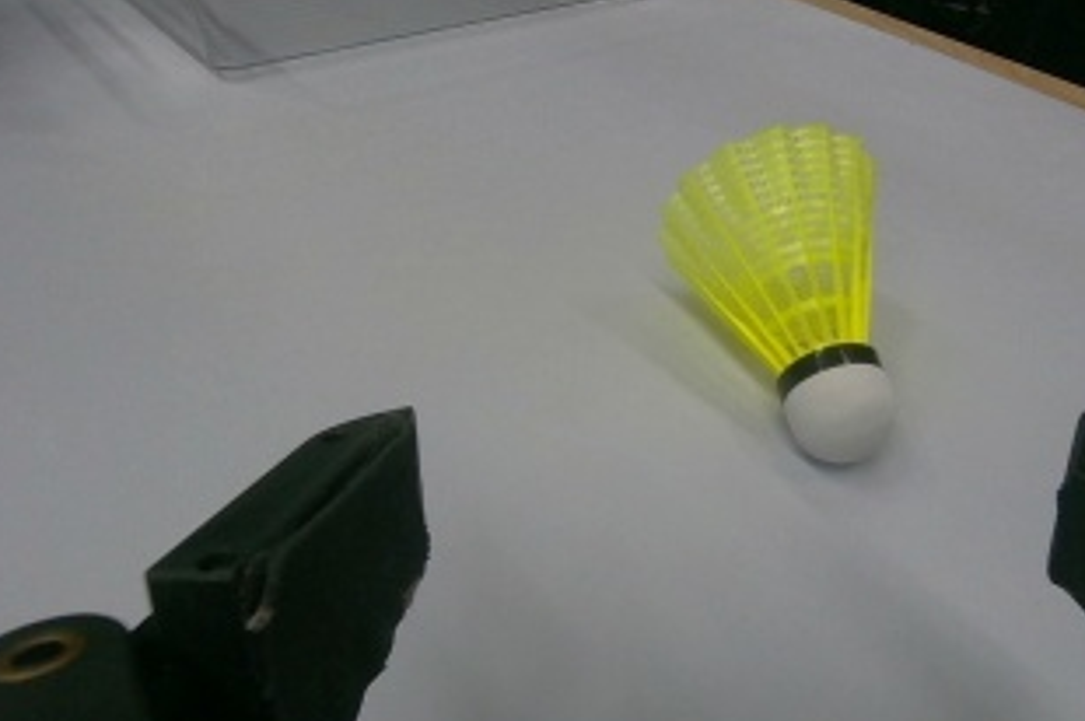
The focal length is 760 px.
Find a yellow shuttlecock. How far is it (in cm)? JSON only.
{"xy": [768, 218], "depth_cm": 19.4}
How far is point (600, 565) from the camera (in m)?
0.169
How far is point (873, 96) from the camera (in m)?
0.368
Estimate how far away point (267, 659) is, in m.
0.062
